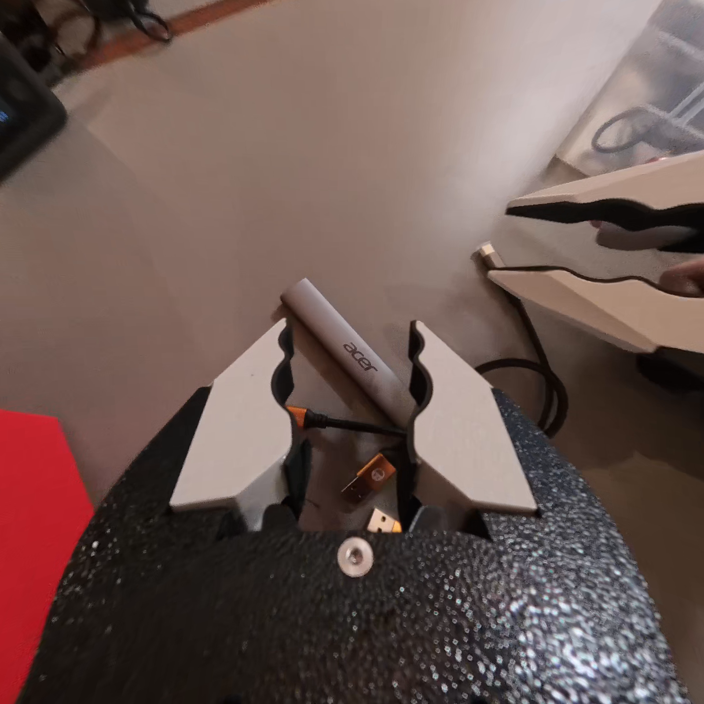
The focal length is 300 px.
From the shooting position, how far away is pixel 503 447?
0.073 metres

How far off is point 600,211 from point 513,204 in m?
0.032

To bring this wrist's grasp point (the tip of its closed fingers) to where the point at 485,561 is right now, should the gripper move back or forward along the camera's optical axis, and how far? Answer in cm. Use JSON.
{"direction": "back", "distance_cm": 10.3}

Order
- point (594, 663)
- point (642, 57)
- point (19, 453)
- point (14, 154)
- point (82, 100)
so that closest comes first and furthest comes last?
point (594, 663) → point (19, 453) → point (642, 57) → point (14, 154) → point (82, 100)

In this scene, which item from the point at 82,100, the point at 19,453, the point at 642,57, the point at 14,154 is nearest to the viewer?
the point at 19,453

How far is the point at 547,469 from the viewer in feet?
0.224

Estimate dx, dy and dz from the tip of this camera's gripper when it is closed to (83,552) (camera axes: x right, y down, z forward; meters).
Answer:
(-0.049, 0.051, -0.099)

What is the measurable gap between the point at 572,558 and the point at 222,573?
0.061 m

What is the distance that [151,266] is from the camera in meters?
0.188

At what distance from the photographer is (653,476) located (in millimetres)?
174

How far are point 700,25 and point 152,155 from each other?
31.0 centimetres

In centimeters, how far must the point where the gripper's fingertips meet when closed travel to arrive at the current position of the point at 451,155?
16.7

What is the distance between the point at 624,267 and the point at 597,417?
0.362 feet

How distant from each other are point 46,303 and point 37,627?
16.6cm

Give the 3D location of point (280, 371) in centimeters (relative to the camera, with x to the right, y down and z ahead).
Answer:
(-2.4, 0.7, 9.9)

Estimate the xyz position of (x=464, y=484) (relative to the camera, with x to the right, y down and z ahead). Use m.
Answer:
(0.025, 0.029, 0.065)

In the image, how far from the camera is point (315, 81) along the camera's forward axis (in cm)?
23.1

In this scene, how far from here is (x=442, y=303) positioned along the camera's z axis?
19.3cm

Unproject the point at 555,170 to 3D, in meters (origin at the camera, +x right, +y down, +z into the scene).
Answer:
(0.153, -0.137, 0.223)

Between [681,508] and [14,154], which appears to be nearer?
[681,508]

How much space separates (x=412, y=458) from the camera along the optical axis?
0.072m

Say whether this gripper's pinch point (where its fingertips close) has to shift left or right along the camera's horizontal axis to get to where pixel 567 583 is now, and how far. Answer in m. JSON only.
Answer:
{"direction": "right", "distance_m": 0.036}

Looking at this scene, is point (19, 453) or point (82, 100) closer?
point (19, 453)

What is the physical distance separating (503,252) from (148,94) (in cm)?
28.4

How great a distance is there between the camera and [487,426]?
79 millimetres

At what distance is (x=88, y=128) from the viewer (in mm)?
209

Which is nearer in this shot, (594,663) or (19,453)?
(594,663)
